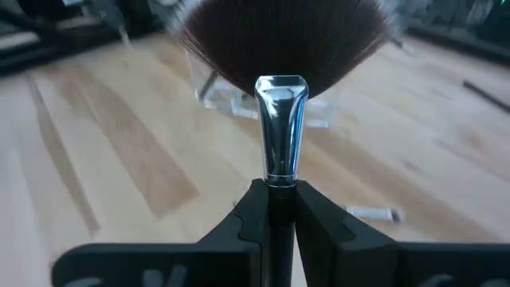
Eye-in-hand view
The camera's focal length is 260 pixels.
Prompt: in the cam frame, jaws up or down toward the long thin dark-handled brush @ (282, 46)
A: down
B: up
Response: B

Prompt: Where do I need to move, side to side and up and down, to be pointing at the thin dark stick brush @ (307, 38)?
A: right by 0.008 m / down by 0.059 m
B: right by 0.008 m / up by 0.059 m
Response: B

